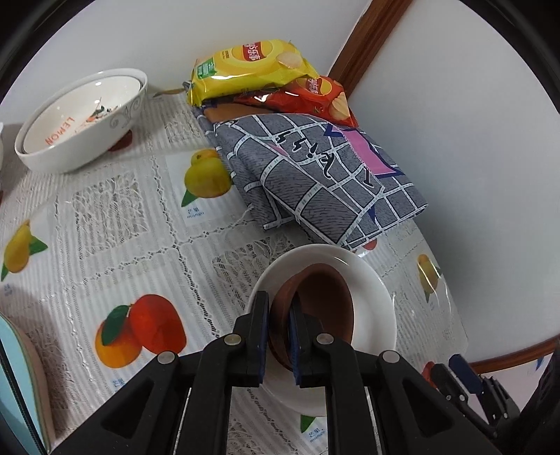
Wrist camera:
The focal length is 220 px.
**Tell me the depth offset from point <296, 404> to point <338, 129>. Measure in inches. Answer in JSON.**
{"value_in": 6.5}

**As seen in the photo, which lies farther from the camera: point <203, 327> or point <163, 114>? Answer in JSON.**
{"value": "point <163, 114>"}

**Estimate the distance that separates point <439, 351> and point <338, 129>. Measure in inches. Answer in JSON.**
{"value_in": 14.4}

